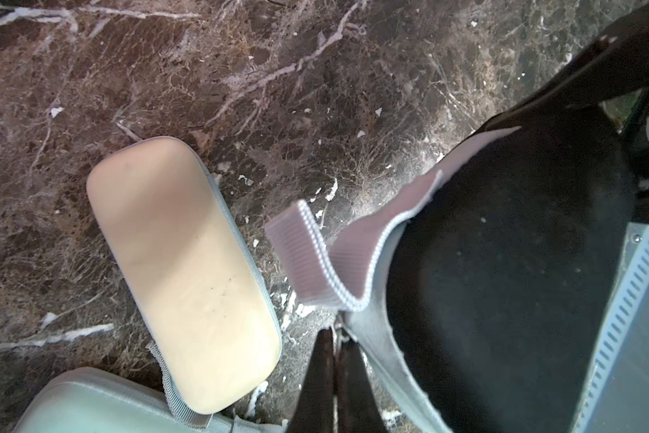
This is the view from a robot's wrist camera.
Need depth of the closed mint green sleeve seen at x=90, y=408 from the camera. (in cm) Roughly is fine. Just the number.
Answer: 17
From end to end, how long is the closed cream sleeve seen at x=181, y=268? (in cm) Roughly is fine. Just the number.
Answer: 17
In this picture, how far from the camera is the closed cream sleeve seen at x=181, y=268? (in cm) Roughly is fine. Just the number.
Answer: 18
Any idea how far the closed mint green sleeve seen at x=90, y=408 is from the closed cream sleeve seen at x=181, y=268? (in cm) Roughly is fine. Just the number.
Answer: 9
